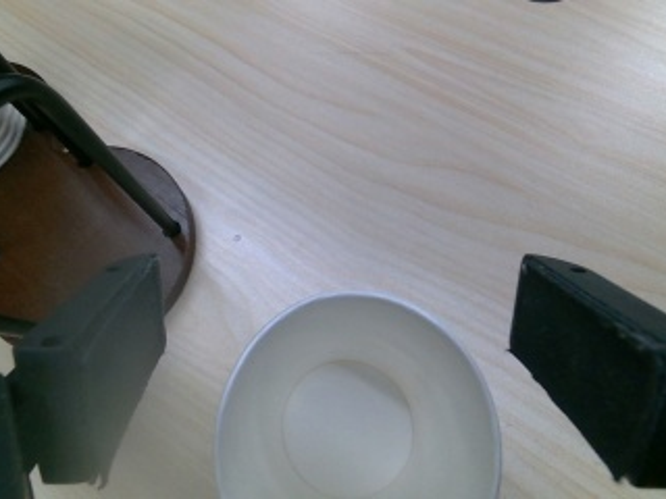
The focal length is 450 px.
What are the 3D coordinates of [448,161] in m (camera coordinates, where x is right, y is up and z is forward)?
(0.057, 0.044, 0.229)

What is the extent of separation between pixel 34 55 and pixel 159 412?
8.97 inches

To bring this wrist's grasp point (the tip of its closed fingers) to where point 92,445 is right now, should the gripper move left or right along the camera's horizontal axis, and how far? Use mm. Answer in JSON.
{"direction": "left", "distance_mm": 36}

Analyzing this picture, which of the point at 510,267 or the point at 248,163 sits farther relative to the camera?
the point at 248,163

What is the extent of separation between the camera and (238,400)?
0.185 m

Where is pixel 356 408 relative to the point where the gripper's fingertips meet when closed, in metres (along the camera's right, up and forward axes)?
(0.010, -0.060, 0.076)

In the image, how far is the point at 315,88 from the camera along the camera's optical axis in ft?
0.806

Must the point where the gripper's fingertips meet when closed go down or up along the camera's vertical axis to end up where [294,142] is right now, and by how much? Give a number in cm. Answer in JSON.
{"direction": "up", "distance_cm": 6.2}

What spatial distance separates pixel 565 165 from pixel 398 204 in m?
0.083

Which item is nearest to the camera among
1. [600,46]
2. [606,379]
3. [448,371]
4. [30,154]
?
[606,379]

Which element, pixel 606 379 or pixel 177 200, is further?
pixel 177 200

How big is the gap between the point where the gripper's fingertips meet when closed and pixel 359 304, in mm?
92

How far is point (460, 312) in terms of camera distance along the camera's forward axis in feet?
0.666

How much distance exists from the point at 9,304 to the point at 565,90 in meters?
0.292

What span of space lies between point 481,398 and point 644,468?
12.4cm

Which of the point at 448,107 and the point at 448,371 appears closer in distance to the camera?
the point at 448,371

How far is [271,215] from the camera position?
22.0 centimetres

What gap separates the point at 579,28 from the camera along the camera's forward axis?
25.6cm

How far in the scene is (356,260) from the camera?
0.695 ft

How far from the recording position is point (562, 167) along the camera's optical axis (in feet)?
0.744

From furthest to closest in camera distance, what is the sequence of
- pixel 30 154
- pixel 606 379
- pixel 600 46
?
1. pixel 600 46
2. pixel 30 154
3. pixel 606 379

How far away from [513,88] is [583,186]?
63mm

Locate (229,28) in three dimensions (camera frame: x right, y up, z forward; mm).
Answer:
(-61, 131, 262)

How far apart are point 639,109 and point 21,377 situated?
279mm

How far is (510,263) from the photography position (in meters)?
0.211

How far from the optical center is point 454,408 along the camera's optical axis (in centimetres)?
18.9

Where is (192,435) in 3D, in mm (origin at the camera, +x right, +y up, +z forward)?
(-59, -78, 185)
